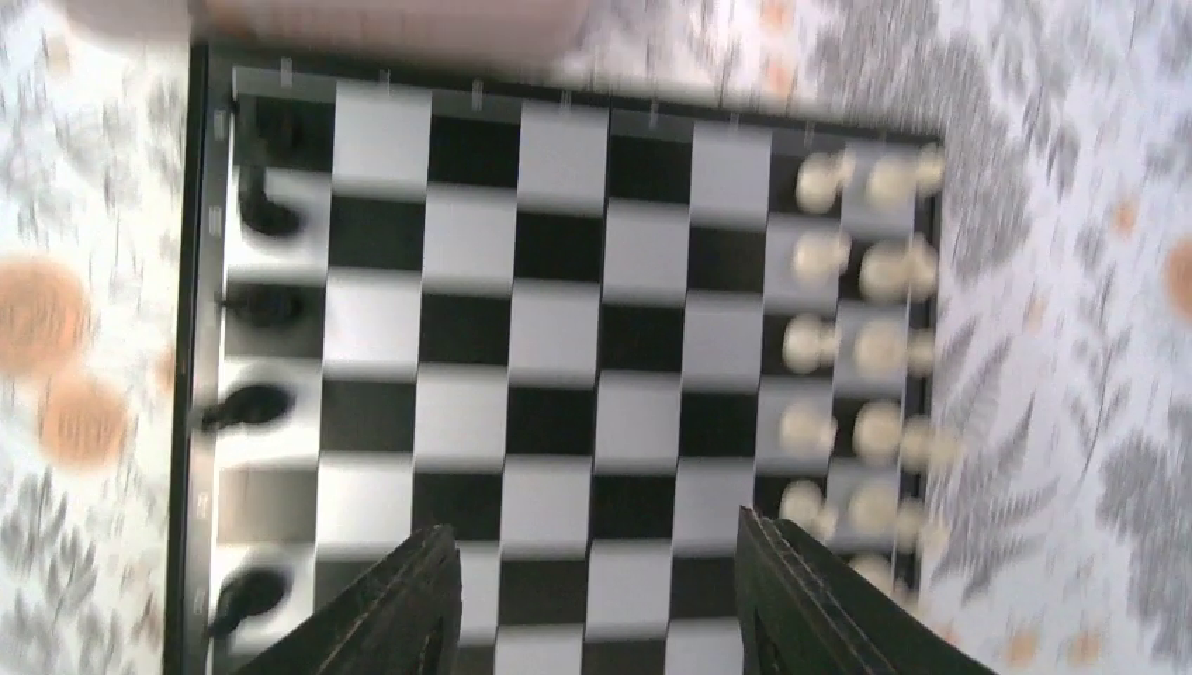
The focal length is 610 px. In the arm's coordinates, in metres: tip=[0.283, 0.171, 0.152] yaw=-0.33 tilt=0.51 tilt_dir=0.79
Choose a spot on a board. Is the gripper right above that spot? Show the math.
Board: pixel (527, 362)
Where the gripper would land: (534, 440)
Error right in the picture ≈ -0.002 m
Error up in the picture ≈ 0.029 m
Picture right, in the arm's axes = (cos(yaw), sin(yaw)) = (cos(-0.33), sin(-0.33)) = (0.946, -0.324)
Picture up, in the arm's axes = (-sin(yaw), cos(yaw)) = (0.324, 0.946)
Move = error right × picture right + error up × picture up = -0.002 × (0.946, -0.324) + 0.029 × (0.324, 0.946) = (0.008, 0.028) m
Target = tip + move = (0.283, 0.171) + (0.008, 0.028) = (0.291, 0.199) m
Length of the move = √(0.008² + 0.028²) = 0.029 m
Lined up (within 0.02 m)? 0.029 ≥ 0.02, so no
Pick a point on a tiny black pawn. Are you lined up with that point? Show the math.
Tiny black pawn: pixel (255, 591)
Where the gripper would land: (534, 440)
Error right in the picture ≈ -0.093 m
Error up in the picture ≈ -0.046 m
Picture right, in the arm's axes = (cos(yaw), sin(yaw)) = (cos(-0.33), sin(-0.33)) = (0.946, -0.324)
Picture up, in the arm's axes = (-sin(yaw), cos(yaw)) = (0.324, 0.946)
Move = error right × picture right + error up × picture up = -0.093 × (0.946, -0.324) + (-0.046) × (0.324, 0.946) = (-0.103, -0.013) m
Target = tip + move = (0.283, 0.171) + (-0.103, -0.013) = (0.180, 0.158) m
Length of the move = √((-0.103)² + (-0.013)²) = 0.104 m
Lined up (within 0.02 m)? 0.104 ≥ 0.02, so no
